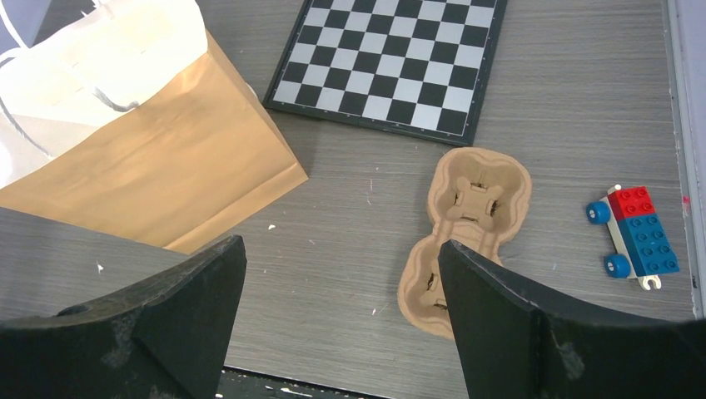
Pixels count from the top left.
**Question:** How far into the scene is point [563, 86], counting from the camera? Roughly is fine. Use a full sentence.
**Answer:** Relative to the camera, point [563, 86] sits at a depth of 497 mm.

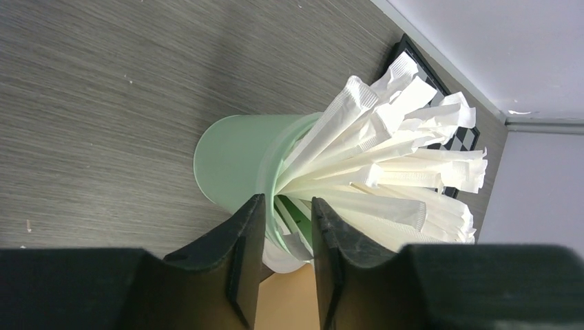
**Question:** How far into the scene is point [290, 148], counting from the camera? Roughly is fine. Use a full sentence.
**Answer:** Relative to the camera, point [290, 148] sits at a depth of 183 mm.

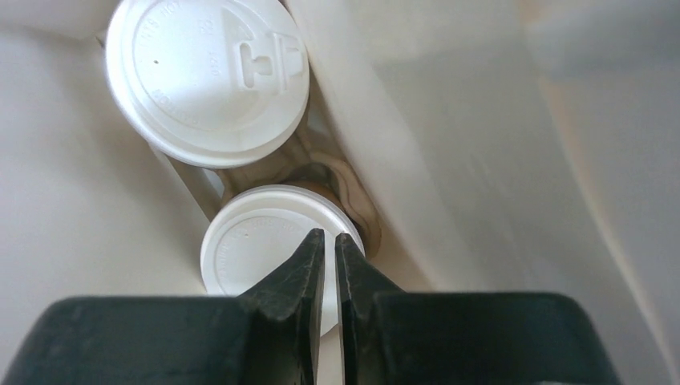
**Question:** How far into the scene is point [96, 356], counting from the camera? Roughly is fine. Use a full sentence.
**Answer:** Relative to the camera, point [96, 356] sits at a depth of 30 mm.

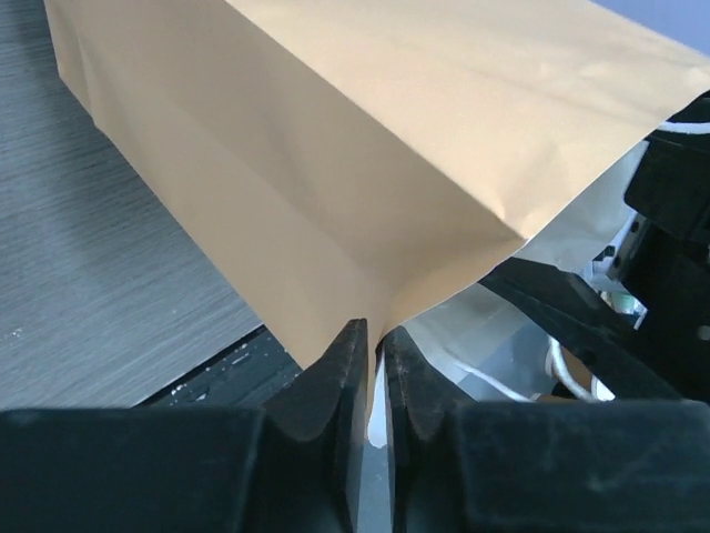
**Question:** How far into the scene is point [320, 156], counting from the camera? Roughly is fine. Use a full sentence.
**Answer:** Relative to the camera, point [320, 156] sits at a depth of 144 mm.

